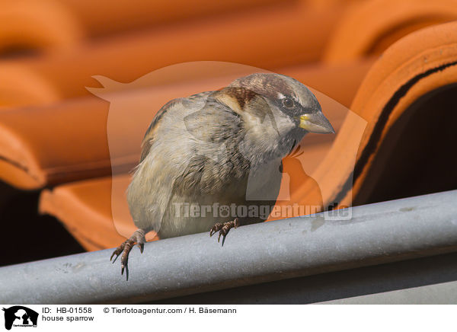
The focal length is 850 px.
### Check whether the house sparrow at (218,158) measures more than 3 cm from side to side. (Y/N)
Y

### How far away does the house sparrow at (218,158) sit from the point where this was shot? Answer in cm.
29.9 cm

